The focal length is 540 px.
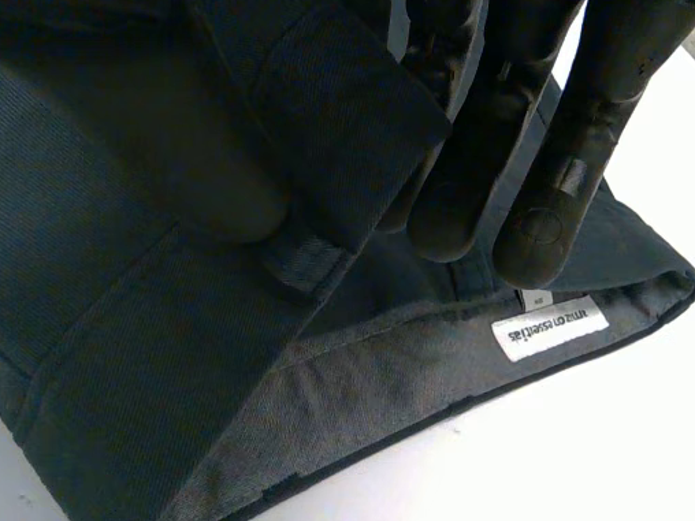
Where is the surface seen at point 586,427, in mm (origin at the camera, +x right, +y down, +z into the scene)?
(104, 72, 228)

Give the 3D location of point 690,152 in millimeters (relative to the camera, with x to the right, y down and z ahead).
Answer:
(274, -86, 421)

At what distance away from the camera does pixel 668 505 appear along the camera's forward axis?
221 mm

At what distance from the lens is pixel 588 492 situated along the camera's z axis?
0.21m

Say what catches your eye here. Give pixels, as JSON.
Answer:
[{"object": "small white label", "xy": [549, 328]}]

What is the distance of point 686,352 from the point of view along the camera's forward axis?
27.1 centimetres

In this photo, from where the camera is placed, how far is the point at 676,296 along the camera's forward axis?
28.6cm

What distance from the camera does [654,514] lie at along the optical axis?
217 mm

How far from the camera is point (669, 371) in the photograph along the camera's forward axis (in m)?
0.26

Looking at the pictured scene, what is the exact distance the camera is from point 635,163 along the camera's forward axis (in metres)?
0.36

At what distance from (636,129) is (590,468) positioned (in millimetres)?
275

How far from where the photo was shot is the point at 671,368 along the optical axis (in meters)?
0.26
